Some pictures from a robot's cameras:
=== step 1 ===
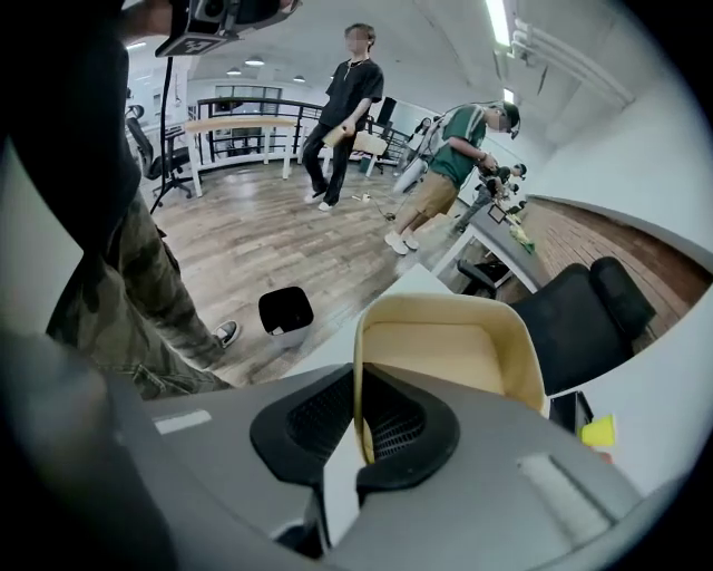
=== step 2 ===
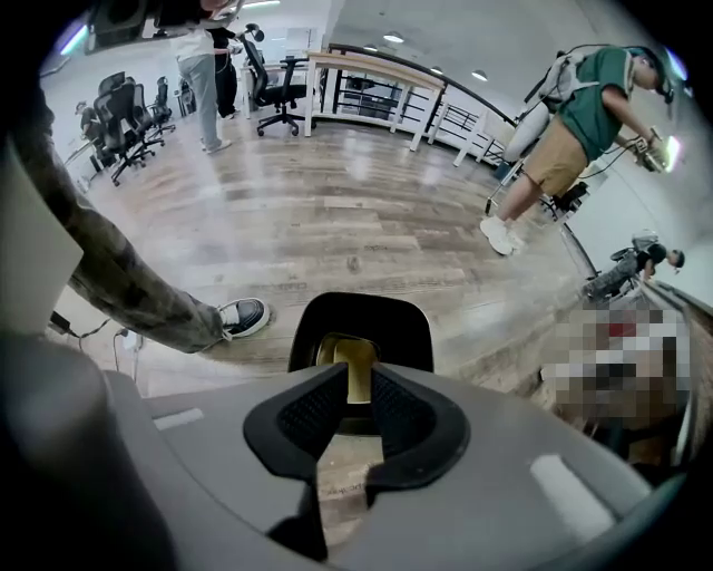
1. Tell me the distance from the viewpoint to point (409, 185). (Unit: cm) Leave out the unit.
109
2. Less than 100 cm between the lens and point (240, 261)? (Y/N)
Y
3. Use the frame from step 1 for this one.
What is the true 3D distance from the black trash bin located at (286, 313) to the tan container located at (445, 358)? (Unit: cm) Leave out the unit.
95
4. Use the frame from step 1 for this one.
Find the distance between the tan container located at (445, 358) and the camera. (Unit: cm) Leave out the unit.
14
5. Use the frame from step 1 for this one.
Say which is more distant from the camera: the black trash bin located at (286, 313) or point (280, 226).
point (280, 226)
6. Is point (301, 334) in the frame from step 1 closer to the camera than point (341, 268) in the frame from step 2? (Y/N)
N
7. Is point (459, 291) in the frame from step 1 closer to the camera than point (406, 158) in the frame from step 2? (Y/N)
N
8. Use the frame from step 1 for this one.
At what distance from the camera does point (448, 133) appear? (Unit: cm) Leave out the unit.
101
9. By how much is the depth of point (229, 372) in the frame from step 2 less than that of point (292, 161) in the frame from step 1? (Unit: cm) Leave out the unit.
222
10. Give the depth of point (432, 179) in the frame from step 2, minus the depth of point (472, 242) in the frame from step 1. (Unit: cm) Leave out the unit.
-151
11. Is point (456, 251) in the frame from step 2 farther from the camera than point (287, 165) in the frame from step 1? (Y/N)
N
